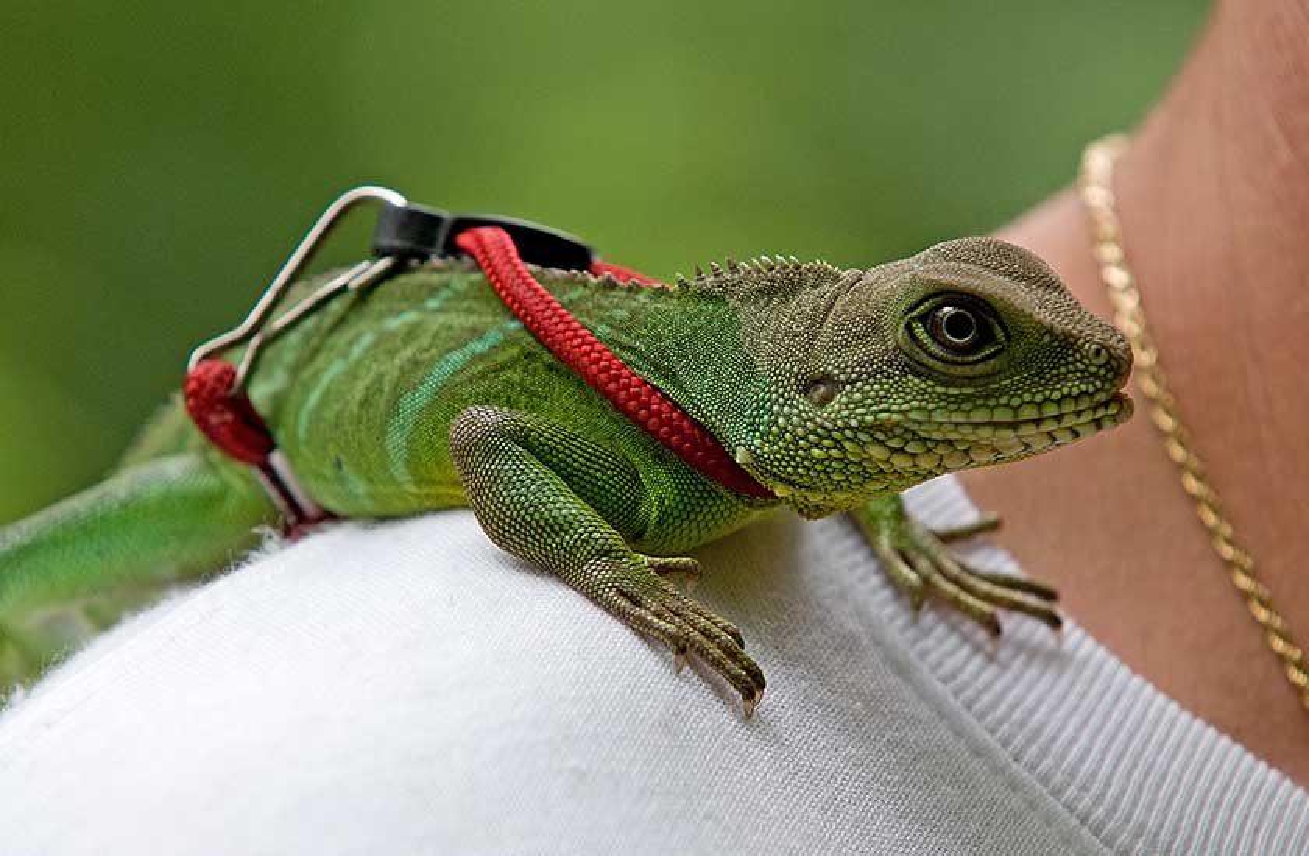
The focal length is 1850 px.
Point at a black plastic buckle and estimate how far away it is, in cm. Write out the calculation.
Pixel: (448, 226)
Endpoints: (377, 226), (594, 253)
Apparent size = √((594 - 377)² + (253 - 226)²) = 219 px
Real size ≈ 2.6 cm
Depth = focal length × real size / apparent size = 1850 × 2.6 / 219 = 22.0 cm
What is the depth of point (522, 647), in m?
0.177
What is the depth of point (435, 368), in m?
0.219
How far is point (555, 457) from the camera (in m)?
0.202
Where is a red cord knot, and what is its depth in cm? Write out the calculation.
Pixel: (226, 412)
Endpoints: (194, 368), (264, 463)
Apparent size = √((264 - 194)² + (463 - 368)²) = 118 px
Real size ≈ 1.5 cm
Depth = focal length × real size / apparent size = 1850 × 1.5 / 118 = 23.5 cm
